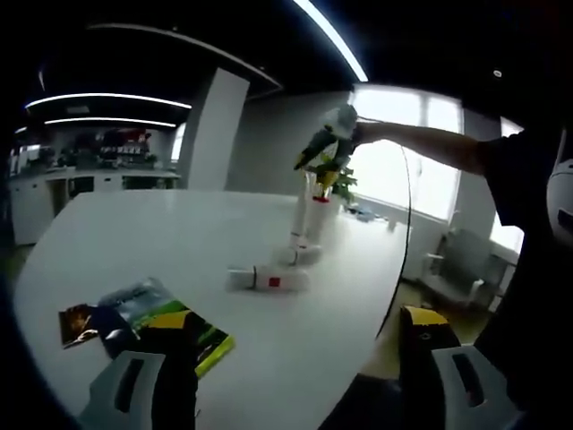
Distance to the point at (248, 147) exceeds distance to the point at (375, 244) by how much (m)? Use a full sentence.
Along the optical axis, the point at (248, 147) lies beyond the point at (375, 244) by 2.75 m.

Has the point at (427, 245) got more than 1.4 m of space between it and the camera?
Yes

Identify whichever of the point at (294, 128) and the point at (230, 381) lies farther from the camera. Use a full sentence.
From the camera's viewpoint, the farther of the point at (294, 128) and the point at (230, 381) is the point at (294, 128).

